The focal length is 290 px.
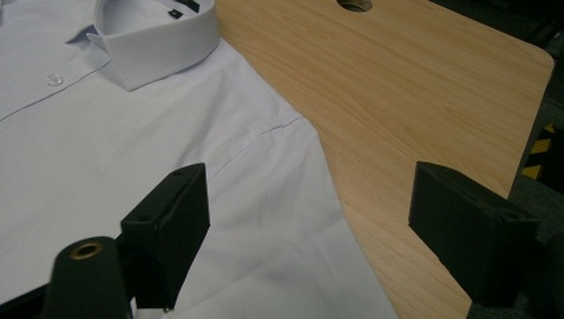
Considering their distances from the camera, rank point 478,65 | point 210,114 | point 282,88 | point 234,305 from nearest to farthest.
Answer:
point 234,305
point 210,114
point 282,88
point 478,65

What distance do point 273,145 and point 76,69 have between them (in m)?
0.205

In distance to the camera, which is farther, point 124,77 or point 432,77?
point 432,77

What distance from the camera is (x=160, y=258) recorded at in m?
0.066

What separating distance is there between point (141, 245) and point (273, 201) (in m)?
0.160

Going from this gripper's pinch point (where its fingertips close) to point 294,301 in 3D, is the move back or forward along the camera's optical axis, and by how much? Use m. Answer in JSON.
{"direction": "forward", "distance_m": 0.075}

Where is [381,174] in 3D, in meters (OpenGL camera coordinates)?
(0.085, -0.013, -0.245)

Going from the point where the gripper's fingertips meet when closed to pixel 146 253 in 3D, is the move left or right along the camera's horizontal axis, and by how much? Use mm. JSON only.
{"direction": "left", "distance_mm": 39}

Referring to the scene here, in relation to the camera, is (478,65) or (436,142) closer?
(436,142)

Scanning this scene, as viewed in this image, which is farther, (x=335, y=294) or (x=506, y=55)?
(x=506, y=55)

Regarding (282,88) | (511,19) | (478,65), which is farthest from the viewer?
(511,19)

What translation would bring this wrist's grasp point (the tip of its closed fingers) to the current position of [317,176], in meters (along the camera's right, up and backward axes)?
(0.019, -0.007, -0.114)

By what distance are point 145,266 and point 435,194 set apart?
0.080 metres

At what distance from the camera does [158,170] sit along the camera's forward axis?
22.4 cm

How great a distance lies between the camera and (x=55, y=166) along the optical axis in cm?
22.0

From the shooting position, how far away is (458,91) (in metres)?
0.313

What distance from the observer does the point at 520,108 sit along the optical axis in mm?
306

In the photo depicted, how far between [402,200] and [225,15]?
0.291 meters

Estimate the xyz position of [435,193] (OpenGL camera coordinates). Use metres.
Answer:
(0.046, -0.010, -0.086)

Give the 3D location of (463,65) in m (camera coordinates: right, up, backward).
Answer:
(0.215, 0.110, -0.338)

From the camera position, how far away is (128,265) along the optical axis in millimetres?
65

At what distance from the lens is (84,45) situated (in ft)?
0.952

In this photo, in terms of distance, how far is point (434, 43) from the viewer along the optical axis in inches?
14.06

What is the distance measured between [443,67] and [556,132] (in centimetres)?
129.1

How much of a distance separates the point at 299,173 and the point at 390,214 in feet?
0.256

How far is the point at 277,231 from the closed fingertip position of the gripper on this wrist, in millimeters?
110

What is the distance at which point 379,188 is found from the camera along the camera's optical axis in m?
0.238
